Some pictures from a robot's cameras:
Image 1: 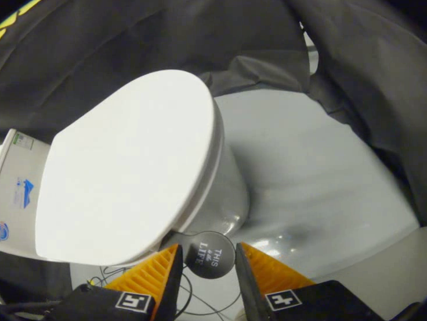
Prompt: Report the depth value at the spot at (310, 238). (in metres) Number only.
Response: 0.435

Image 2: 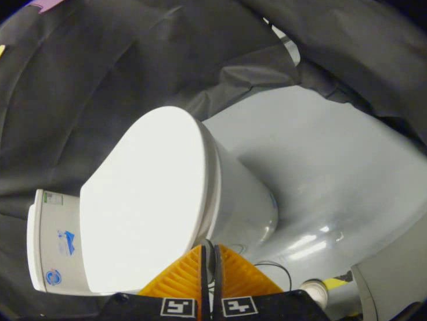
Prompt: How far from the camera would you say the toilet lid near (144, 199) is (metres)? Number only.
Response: 0.248

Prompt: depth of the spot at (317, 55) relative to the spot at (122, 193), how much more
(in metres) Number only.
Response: 0.116

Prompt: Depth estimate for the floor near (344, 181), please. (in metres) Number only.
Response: 0.464

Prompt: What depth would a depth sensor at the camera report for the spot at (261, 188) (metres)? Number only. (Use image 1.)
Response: 0.575

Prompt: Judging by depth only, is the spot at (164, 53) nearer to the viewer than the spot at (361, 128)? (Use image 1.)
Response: no

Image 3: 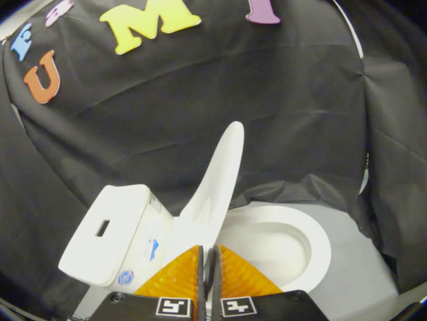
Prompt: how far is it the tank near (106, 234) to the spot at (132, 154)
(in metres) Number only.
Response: 0.758

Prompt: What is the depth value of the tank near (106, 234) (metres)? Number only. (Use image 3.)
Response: 0.382

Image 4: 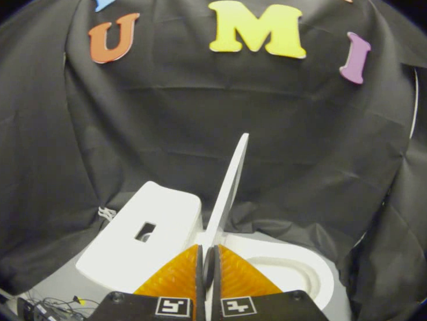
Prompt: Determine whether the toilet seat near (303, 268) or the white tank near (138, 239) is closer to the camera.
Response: white tank

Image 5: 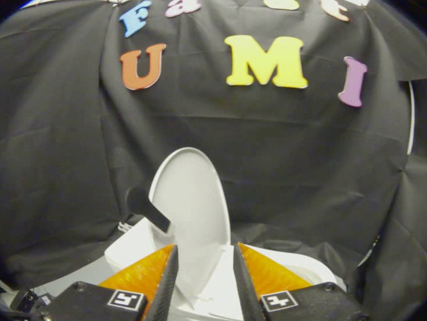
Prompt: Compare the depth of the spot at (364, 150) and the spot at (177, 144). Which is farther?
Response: spot at (177, 144)

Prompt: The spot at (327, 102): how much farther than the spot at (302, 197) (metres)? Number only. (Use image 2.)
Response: 0.081

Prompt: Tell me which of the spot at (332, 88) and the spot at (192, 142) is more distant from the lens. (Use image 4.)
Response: spot at (192, 142)

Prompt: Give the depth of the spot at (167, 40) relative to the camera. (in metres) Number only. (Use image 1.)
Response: 0.652

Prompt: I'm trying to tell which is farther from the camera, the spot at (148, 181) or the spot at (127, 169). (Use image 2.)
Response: spot at (127, 169)

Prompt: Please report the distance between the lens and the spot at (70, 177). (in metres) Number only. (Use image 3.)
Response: 1.081

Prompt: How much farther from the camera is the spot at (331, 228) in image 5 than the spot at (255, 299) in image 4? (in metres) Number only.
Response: 0.887

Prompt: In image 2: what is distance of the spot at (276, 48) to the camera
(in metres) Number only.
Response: 0.677

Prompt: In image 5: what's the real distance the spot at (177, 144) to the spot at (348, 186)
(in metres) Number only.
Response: 1.082

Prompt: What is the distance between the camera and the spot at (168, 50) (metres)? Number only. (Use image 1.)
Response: 0.708

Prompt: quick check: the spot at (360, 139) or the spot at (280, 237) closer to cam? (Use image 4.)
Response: spot at (360, 139)

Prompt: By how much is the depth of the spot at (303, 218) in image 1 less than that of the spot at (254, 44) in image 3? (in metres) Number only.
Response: 0.172

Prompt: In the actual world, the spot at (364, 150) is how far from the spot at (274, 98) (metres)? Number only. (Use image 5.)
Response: 0.608

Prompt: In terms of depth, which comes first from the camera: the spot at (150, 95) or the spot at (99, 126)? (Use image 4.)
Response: spot at (150, 95)

